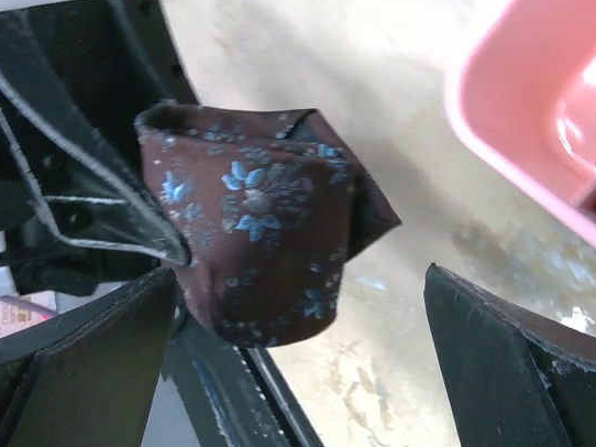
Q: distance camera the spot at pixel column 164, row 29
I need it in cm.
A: In this image, the depth of the spot at pixel column 164, row 29 is roughly 20.7 cm.
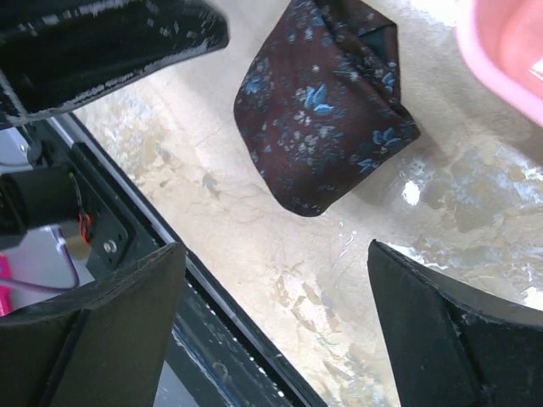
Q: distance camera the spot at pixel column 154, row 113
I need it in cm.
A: In this image, the depth of the spot at pixel column 154, row 113 is roughly 29.2 cm.
